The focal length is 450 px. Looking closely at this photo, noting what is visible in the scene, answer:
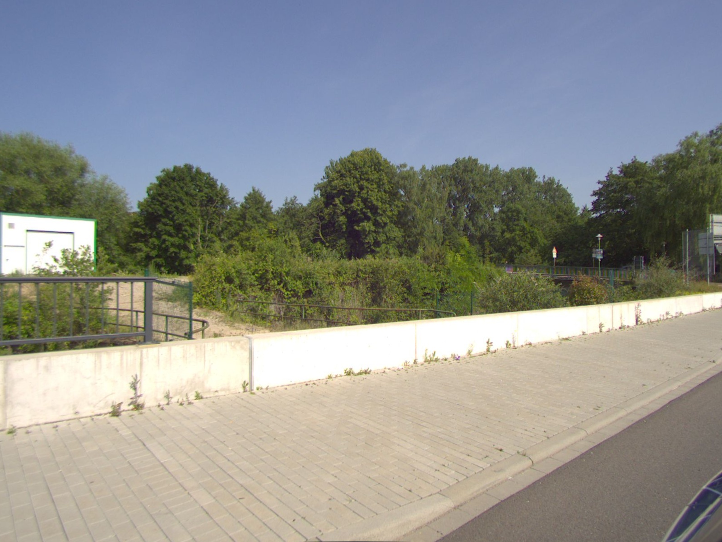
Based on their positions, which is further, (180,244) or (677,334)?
(180,244)

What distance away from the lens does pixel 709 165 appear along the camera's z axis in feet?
142

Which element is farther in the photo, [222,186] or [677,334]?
[222,186]

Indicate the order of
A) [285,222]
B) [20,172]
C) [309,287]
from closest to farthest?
[309,287], [20,172], [285,222]

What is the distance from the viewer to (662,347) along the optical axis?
8.33 meters

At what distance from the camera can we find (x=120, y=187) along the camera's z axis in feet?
163

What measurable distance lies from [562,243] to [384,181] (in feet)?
91.0

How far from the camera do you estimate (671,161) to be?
47.6 meters

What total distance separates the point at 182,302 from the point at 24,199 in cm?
3416

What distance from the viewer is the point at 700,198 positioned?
45772 millimetres

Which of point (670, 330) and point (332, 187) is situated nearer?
point (670, 330)

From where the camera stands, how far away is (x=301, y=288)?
2068 centimetres

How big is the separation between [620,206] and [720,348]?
2539 inches

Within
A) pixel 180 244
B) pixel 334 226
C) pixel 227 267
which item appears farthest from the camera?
pixel 334 226

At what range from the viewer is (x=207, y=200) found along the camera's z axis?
56.4m

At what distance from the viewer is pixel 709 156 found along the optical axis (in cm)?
4570

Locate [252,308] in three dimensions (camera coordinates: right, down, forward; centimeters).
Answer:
(-469, 154, 1931)

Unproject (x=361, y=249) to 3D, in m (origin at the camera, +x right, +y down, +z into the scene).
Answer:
(0.03, -2.91, 63.30)

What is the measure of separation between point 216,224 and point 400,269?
3698cm

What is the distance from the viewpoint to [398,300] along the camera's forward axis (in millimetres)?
24163

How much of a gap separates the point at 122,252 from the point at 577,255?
188 feet

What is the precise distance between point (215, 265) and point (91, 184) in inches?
1432

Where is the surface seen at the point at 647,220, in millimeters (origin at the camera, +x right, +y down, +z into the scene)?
(31513, -5359, 49589)
